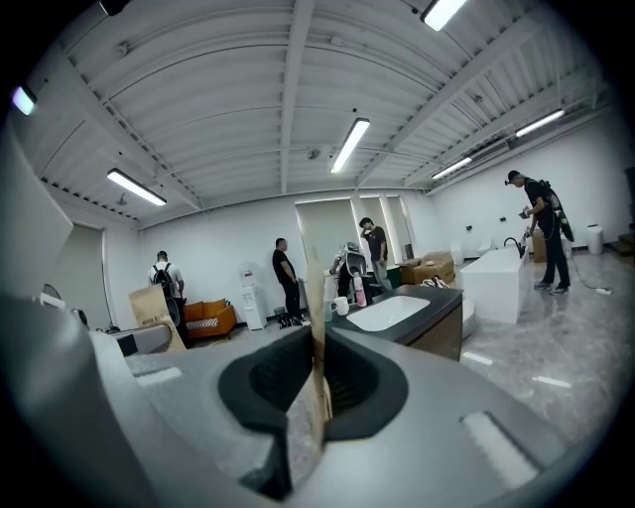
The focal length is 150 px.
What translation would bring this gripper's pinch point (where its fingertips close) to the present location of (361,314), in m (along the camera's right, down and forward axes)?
(0.251, 0.291, 0.692)

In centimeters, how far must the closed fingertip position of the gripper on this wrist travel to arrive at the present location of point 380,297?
103.2

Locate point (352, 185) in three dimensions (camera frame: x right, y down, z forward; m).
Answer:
(0.886, -1.776, 3.645)

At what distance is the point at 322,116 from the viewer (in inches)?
62.16

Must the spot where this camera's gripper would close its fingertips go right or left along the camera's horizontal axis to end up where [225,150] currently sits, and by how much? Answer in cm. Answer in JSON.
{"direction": "left", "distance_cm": 134.1}

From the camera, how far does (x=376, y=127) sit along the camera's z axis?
1869mm

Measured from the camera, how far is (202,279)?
2.795 meters

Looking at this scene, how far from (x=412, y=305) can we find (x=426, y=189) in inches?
212.41

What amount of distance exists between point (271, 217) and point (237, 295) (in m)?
1.887

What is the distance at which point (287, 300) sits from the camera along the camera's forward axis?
281.7cm

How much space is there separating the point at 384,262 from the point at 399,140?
2.206 metres

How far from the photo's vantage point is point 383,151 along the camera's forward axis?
2.213 metres

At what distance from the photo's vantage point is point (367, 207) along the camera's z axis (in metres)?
4.093

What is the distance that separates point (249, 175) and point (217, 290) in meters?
2.476

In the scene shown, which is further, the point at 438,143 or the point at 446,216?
the point at 446,216

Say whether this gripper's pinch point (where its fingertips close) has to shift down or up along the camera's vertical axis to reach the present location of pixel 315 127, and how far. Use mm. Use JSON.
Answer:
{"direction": "up", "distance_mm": 1835}

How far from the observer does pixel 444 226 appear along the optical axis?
164.08 inches

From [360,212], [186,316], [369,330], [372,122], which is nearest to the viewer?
[369,330]

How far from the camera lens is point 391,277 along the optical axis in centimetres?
324.4

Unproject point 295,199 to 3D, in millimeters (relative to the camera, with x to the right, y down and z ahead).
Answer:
(-568, -1302, 3505)

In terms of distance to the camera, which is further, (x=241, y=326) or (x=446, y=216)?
(x=446, y=216)

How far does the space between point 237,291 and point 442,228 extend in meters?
6.326

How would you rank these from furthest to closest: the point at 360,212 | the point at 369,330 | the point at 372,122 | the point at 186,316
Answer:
the point at 360,212
the point at 186,316
the point at 372,122
the point at 369,330

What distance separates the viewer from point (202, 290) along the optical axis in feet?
9.079

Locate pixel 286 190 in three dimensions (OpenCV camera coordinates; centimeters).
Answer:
(-73.3, -141.9, 322.1)

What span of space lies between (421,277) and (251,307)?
354.9cm

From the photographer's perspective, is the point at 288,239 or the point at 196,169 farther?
the point at 288,239
